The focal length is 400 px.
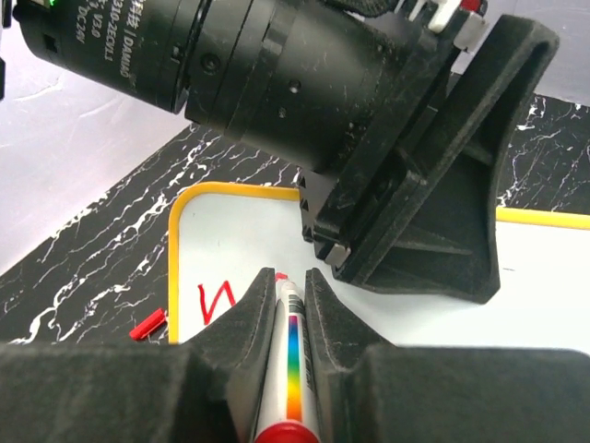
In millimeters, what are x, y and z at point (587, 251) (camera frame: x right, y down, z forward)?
(127, 13, 171)

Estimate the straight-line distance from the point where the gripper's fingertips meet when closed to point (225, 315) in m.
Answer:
0.053

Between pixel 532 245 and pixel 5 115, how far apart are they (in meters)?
0.587

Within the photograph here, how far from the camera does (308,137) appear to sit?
0.441 ft

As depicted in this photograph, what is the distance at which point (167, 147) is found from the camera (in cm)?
63.0

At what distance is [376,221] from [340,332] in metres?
0.055

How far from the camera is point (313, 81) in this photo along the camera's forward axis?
124 millimetres

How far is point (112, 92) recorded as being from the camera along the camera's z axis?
1.917ft

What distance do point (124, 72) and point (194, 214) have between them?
10.5cm

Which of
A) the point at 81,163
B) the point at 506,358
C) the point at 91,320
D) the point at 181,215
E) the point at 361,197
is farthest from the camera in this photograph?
the point at 81,163

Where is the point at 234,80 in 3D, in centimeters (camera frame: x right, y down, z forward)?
(-1.8, -4.3, 12.2)

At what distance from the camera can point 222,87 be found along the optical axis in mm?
123

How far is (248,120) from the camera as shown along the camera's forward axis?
0.131m

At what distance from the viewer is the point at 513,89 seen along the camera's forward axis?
0.116 metres

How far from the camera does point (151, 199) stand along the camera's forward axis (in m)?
0.562

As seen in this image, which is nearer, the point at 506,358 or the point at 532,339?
the point at 506,358

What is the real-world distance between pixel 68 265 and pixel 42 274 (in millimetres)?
36

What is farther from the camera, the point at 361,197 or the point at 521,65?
the point at 361,197

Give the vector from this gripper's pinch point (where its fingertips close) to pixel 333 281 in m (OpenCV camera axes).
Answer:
(0.021, 0.010, 0.052)

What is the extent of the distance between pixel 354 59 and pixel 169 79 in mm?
58

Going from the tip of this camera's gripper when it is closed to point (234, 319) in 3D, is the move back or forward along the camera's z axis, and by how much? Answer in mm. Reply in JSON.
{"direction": "back", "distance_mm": 54}

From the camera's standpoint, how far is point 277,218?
206mm

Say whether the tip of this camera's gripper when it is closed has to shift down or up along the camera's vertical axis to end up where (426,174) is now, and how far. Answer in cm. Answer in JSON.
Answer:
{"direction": "up", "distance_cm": 3.5}

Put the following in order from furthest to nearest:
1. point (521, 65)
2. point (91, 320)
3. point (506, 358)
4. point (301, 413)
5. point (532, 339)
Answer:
1. point (91, 320)
2. point (532, 339)
3. point (521, 65)
4. point (301, 413)
5. point (506, 358)

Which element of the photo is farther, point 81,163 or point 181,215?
point 81,163

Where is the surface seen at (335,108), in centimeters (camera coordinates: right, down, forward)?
(1.3, -3.6, 12.8)
